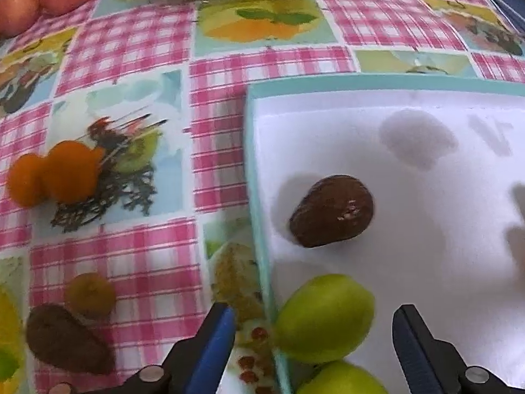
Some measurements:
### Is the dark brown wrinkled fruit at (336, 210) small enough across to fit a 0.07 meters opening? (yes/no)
Yes

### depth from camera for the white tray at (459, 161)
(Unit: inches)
Approximately 8.3 inches

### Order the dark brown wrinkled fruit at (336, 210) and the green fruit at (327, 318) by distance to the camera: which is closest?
The green fruit

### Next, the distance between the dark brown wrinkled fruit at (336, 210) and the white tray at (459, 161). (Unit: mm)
Approximately 111 millimeters

